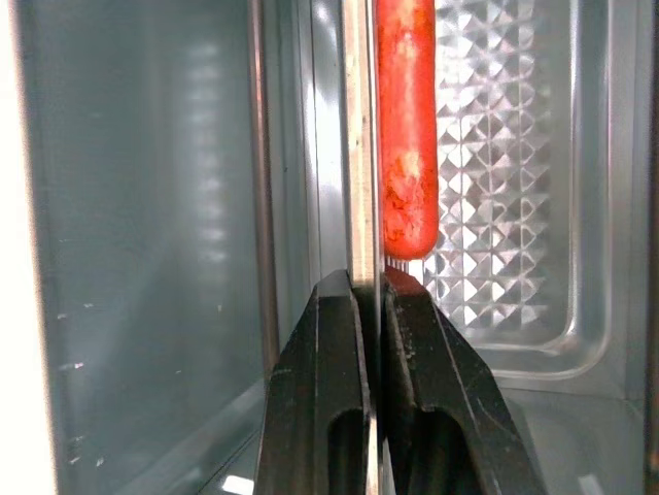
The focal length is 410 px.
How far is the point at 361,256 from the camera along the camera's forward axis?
79 mm

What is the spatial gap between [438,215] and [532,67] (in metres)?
0.186

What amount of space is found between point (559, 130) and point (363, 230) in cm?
20.7

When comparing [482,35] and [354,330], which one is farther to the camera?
[482,35]

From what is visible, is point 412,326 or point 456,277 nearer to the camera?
point 412,326

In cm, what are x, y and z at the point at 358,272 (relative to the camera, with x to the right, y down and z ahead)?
(0.7, 0.5, 7.9)

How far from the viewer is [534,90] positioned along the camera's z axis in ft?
0.768

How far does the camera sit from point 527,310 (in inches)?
9.67

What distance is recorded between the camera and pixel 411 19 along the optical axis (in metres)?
0.092

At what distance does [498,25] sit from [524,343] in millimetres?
191

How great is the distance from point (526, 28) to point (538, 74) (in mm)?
27

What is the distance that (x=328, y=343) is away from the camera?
0.217 ft

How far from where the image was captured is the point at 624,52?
0.658 ft

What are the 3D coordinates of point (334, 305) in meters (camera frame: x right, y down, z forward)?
(0.002, 0.011, 0.073)

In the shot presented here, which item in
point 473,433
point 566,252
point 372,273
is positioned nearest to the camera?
point 473,433

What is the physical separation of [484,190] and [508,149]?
28 mm

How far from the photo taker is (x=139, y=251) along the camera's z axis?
6.50 inches

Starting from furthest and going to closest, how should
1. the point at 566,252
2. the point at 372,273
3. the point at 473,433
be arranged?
the point at 566,252, the point at 372,273, the point at 473,433

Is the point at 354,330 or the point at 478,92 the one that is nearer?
the point at 354,330

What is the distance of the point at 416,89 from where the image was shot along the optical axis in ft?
0.310

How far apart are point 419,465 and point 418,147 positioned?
6.6cm

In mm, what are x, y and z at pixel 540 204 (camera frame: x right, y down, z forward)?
(127, -25, 239)

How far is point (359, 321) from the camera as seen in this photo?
0.071 m
